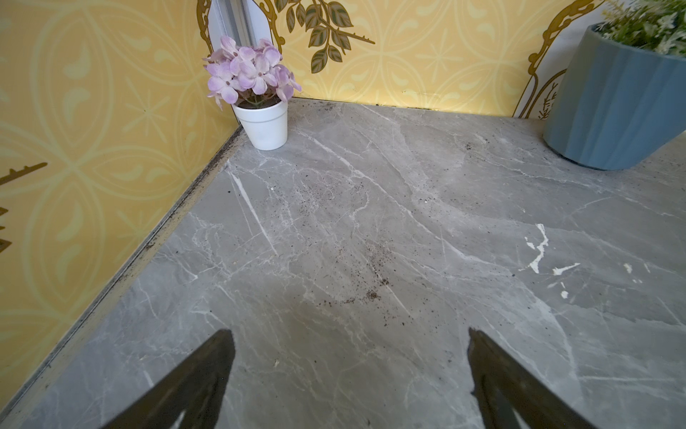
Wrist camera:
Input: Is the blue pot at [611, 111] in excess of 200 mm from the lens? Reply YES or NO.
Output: YES.
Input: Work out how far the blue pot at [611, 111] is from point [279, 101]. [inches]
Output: Looks like 14.3 in.
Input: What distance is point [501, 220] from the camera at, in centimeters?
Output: The depth is 25.0 cm.
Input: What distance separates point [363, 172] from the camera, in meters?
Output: Its depth is about 0.300 m.
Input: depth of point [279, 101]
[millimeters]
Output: 291 mm from the camera.
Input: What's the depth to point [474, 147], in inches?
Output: The depth is 13.2 in.
